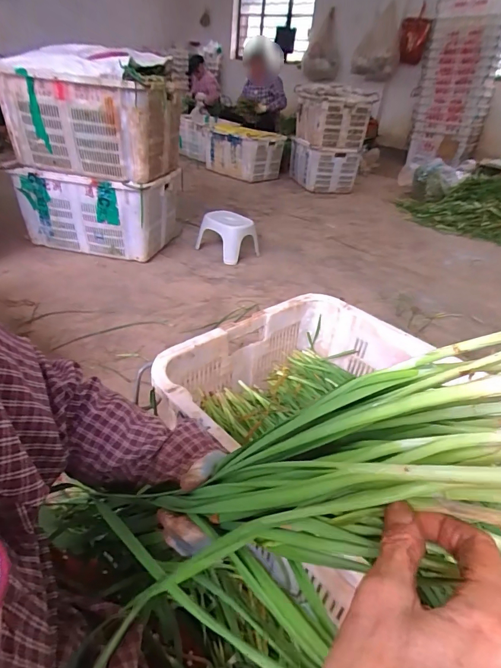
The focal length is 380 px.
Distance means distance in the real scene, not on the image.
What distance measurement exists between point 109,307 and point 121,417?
1097 millimetres

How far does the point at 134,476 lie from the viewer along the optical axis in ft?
1.271

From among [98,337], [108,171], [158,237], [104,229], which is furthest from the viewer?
[158,237]

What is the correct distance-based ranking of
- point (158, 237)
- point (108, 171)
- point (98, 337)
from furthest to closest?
point (158, 237) → point (108, 171) → point (98, 337)

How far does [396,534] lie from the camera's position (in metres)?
0.195

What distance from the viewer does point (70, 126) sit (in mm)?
1361

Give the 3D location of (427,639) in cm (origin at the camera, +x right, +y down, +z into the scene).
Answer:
(6.6, 11.5, 14.4)

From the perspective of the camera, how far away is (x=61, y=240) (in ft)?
5.526

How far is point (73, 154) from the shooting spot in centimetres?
143.3

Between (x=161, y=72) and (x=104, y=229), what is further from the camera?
(x=104, y=229)

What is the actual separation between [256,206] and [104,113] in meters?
1.401

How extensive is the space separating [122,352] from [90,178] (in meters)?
0.751

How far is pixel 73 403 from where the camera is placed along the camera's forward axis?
1.271ft

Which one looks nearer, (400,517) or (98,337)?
(400,517)

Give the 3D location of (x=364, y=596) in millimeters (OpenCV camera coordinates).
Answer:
(49, 113, 165)

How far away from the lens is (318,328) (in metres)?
0.897

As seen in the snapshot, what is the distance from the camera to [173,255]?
5.956 ft

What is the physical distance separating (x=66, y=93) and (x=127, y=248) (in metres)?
0.591

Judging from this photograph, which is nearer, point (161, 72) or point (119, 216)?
point (161, 72)

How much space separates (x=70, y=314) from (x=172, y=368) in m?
0.886

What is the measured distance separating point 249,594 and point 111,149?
4.715 ft

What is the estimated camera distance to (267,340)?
2.706 ft

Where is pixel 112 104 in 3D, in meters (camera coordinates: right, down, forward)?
(-0.464, -0.774, 1.286)
